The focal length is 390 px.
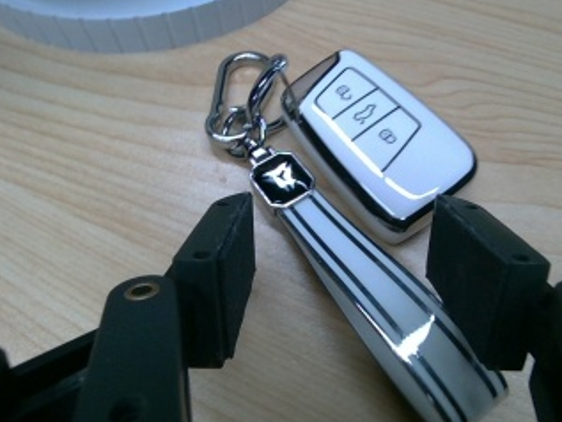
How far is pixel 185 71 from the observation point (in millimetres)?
153

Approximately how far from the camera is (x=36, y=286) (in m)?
0.116

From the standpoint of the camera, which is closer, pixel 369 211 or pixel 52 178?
pixel 369 211

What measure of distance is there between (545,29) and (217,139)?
0.151 meters

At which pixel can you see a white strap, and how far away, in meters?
(380, 298), 0.094 meters

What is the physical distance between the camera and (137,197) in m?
0.128

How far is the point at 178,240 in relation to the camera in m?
0.121

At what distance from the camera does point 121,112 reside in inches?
5.69

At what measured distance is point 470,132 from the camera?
13.5cm

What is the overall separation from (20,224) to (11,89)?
0.059 metres

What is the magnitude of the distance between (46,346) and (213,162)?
71mm

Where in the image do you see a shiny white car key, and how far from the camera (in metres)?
(374, 139), 0.116 metres

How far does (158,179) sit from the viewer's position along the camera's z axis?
5.15 inches

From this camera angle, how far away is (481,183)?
12.5cm

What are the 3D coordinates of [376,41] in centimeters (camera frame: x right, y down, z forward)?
(4.0, -7.1, 15.8)

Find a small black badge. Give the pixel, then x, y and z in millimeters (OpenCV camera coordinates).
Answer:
(282,178), at (1, -10, 120)

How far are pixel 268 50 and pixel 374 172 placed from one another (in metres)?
0.078

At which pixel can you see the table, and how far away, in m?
(43, 203), 0.129 m

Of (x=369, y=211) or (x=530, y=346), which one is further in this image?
(x=369, y=211)

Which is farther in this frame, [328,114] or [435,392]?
[328,114]

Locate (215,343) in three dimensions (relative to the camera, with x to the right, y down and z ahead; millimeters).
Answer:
(-12, 24, 71)
